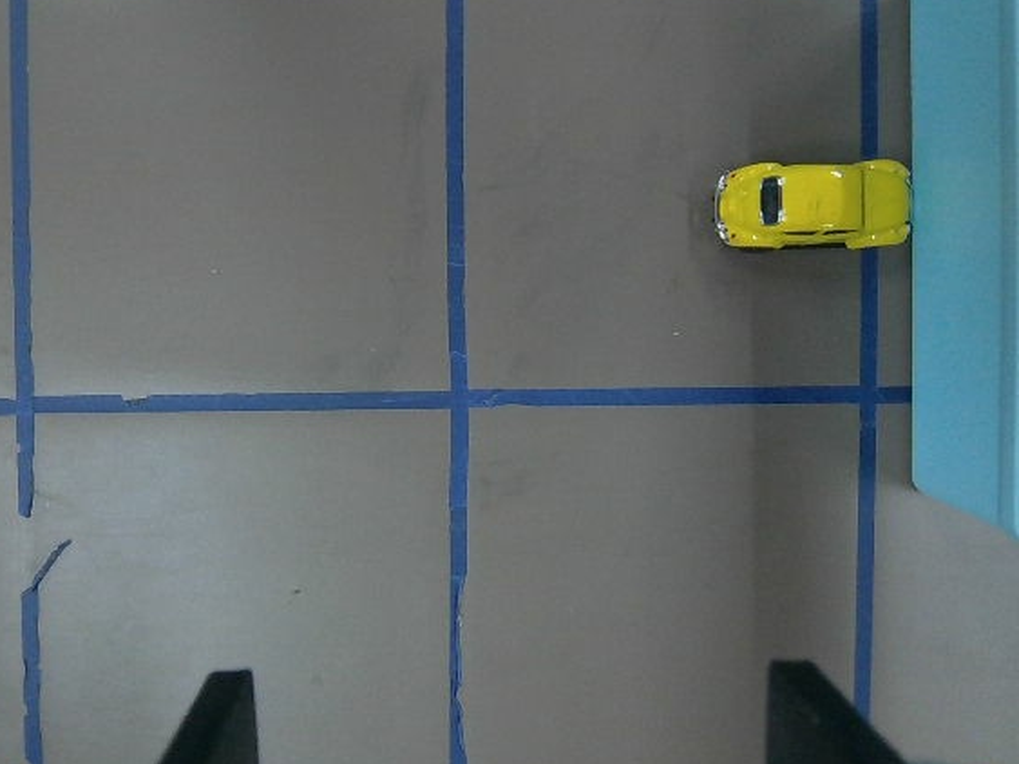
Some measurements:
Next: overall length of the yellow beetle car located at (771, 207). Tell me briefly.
It's about 0.102 m long.
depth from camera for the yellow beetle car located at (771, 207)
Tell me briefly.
It's about 0.446 m away.
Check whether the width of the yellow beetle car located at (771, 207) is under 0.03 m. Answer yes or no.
no
